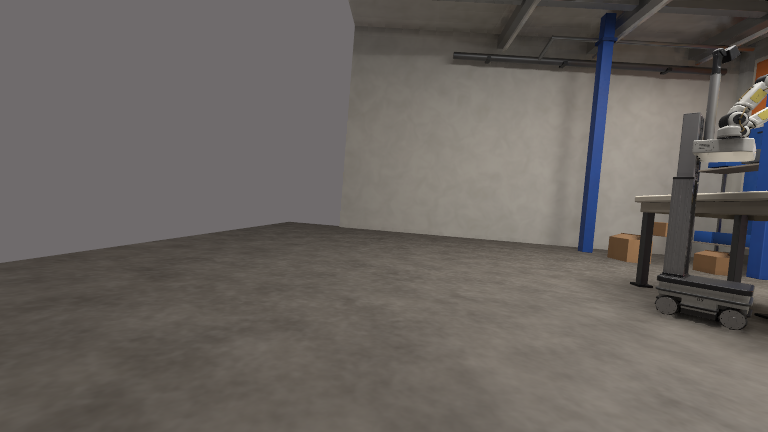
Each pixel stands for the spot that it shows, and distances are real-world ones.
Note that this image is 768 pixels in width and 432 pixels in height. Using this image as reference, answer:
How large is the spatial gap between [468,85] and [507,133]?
1301mm

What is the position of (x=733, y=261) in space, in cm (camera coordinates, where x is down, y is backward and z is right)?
(41.8, -324.2, 321.0)

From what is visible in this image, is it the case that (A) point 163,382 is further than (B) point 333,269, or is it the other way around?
(B) point 333,269

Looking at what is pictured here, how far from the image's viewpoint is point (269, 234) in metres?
5.086

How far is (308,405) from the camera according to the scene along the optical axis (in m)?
0.969

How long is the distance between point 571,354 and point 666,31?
8.116 m

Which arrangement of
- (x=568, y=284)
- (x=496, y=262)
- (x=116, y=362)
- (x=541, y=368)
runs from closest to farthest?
1. (x=116, y=362)
2. (x=541, y=368)
3. (x=568, y=284)
4. (x=496, y=262)

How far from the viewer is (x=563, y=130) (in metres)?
7.361

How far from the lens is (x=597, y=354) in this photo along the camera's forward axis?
1.513 metres

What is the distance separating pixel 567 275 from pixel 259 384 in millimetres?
3369

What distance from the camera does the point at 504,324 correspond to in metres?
1.821

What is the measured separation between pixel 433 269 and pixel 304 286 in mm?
1410

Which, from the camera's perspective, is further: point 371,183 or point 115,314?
point 371,183

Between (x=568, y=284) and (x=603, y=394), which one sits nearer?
(x=603, y=394)

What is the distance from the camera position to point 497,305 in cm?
218.6

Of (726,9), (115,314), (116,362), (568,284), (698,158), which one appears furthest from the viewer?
(726,9)

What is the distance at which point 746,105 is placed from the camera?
2047 millimetres

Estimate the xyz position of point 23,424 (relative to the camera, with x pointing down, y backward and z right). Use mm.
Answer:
(475, -804, -822)

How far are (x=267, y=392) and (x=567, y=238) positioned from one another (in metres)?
7.656

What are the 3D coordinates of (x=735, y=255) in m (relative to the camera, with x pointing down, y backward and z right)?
(0.361, -3.227, 3.214)

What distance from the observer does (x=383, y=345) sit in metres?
1.422

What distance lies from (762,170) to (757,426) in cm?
530.9

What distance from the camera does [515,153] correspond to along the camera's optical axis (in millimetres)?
7422
